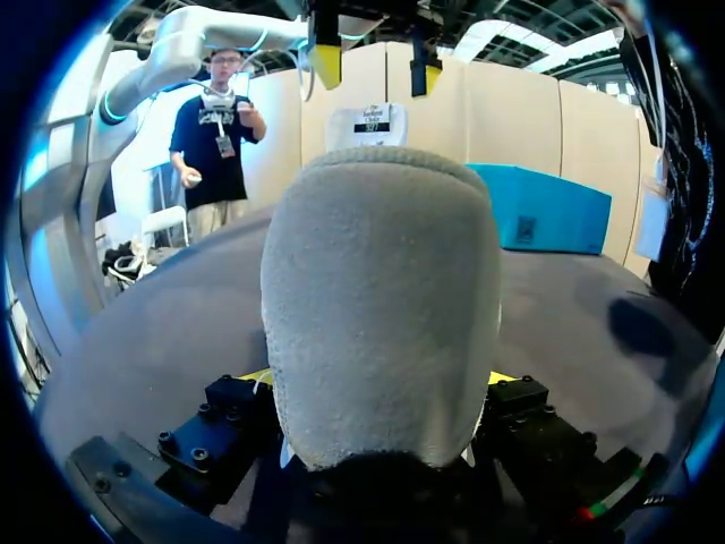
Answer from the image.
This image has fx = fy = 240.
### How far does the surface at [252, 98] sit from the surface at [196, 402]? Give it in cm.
220.8 cm

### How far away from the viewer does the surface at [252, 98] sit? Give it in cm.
134.0 cm

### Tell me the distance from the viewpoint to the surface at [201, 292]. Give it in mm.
232 mm

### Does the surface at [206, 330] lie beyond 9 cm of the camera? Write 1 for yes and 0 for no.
1

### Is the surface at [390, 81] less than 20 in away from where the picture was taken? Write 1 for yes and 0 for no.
0

